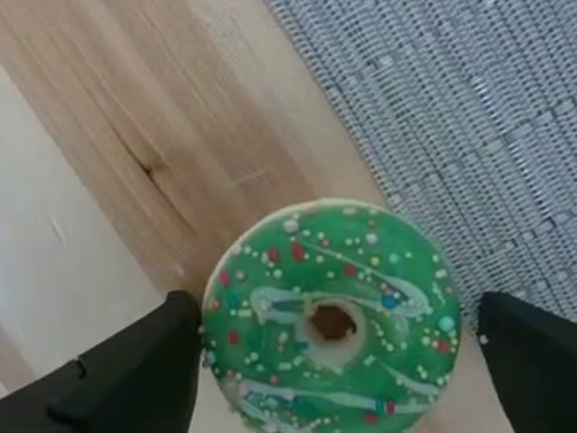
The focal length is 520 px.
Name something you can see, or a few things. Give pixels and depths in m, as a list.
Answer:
- green donut (333, 324): 0.098 m

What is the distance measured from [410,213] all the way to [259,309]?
0.04m

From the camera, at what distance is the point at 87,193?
10.8 cm

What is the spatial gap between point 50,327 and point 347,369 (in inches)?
2.61

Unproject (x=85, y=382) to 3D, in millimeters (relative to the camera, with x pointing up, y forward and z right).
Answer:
(-22, 68, -27)

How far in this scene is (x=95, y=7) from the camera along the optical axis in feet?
0.33

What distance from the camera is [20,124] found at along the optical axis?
105 millimetres

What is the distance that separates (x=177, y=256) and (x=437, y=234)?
54 mm

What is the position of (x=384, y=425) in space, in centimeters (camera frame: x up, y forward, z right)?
(-3.9, 9.5, 1.8)

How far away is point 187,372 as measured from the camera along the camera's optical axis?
9.3 cm

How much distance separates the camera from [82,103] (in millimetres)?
104

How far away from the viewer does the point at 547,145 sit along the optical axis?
3.98 inches

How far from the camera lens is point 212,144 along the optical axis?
0.342 feet

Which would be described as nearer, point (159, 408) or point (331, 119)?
point (159, 408)

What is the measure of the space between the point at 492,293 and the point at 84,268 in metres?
0.09

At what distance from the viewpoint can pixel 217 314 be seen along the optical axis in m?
0.10

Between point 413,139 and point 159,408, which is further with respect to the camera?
point 413,139
